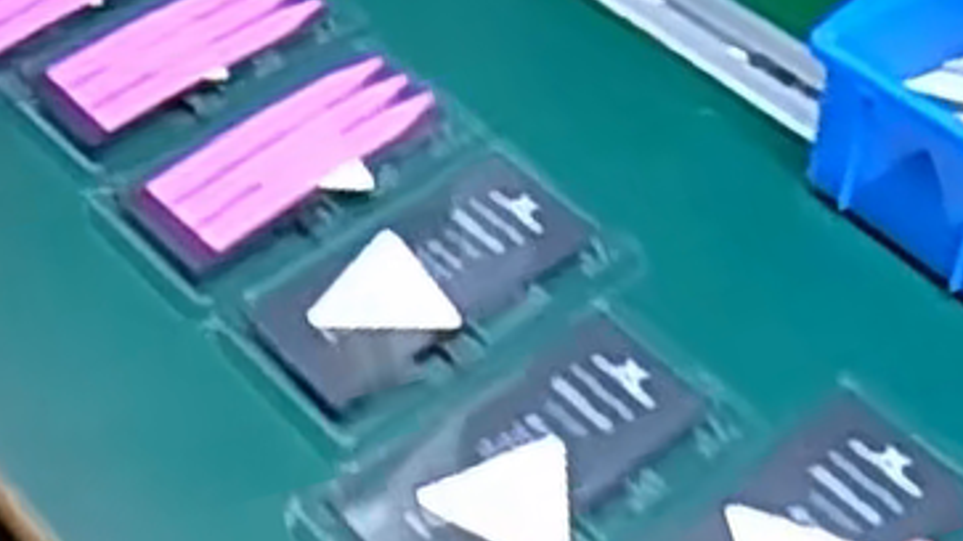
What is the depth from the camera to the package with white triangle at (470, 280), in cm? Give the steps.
Opposite edges: (271, 386), (569, 198)
Physical size across the view ≈ 11.5 cm
Size in pixels = √((569 - 271)² + (386 - 198)²) = 352 px
Focal length ≈ 1790 px
Depth = focal length × physical size / size in pixels = 1790 × 11.5 / 352 = 58.5 cm
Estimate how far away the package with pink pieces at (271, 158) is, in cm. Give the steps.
Opposite edges: (144, 254), (432, 88)
Physical size across the view ≈ 11.6 cm
Size in pixels = √((432 - 144)² + (254 - 88)²) = 332 px
Depth = focal length × physical size / size in pixels = 1790 × 11.6 / 332 = 62.5 cm
